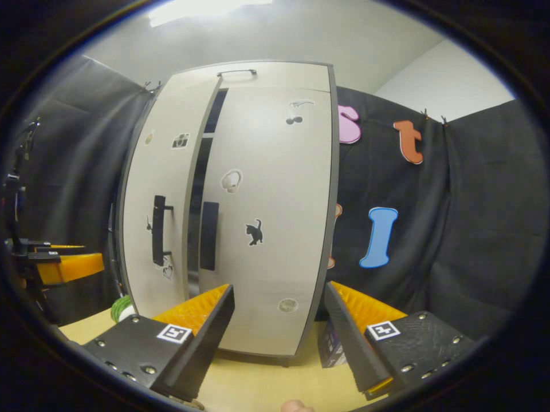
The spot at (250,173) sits 0.37 meters from the camera.
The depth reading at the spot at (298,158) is 0.36 meters.
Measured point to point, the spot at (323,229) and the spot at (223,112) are 0.38 meters apart.
